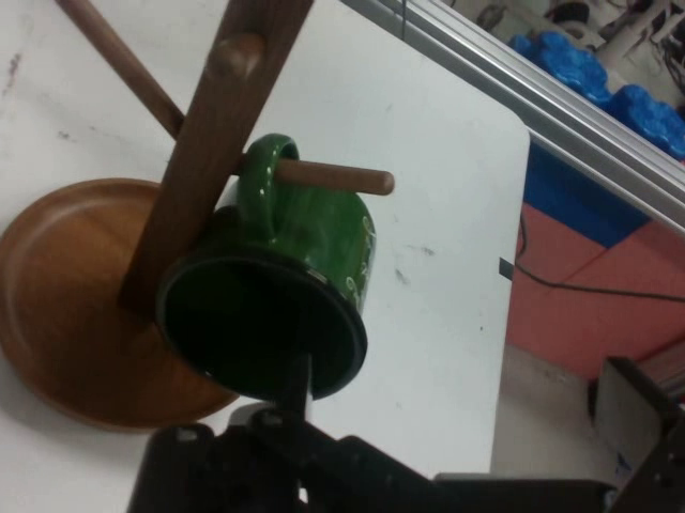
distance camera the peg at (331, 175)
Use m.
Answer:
About 0.25 meters.
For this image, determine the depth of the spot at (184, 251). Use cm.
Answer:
It's roughly 30 centimeters from the lens.
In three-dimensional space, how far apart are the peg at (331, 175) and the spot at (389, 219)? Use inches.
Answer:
About 10 inches apart.
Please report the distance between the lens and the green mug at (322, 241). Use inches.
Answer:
Roughly 11 inches.
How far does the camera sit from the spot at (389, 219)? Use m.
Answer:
Around 0.50 meters.
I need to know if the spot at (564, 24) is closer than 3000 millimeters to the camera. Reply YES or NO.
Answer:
YES
